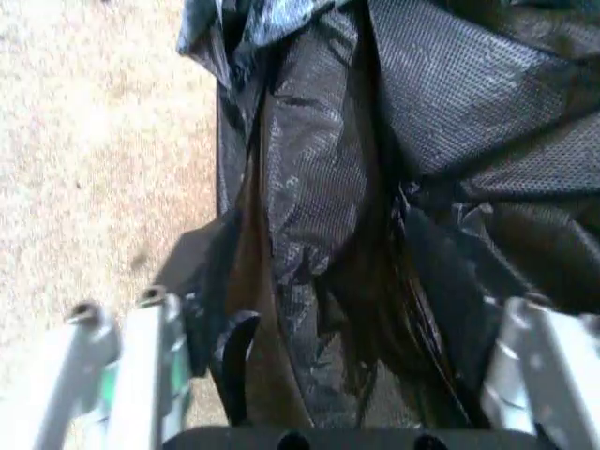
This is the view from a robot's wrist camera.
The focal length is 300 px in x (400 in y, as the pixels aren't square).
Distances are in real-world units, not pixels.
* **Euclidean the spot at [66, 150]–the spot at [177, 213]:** 14.6 centimeters
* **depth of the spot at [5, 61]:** 36.9 centimeters
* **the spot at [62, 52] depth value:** 38.4 centimeters
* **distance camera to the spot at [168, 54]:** 41.2 centimeters
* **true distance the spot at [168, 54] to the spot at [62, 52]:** 12.9 centimeters
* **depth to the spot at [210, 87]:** 41.2 centimeters
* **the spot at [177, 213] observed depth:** 37.4 centimeters
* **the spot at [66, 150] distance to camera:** 36.4 centimeters
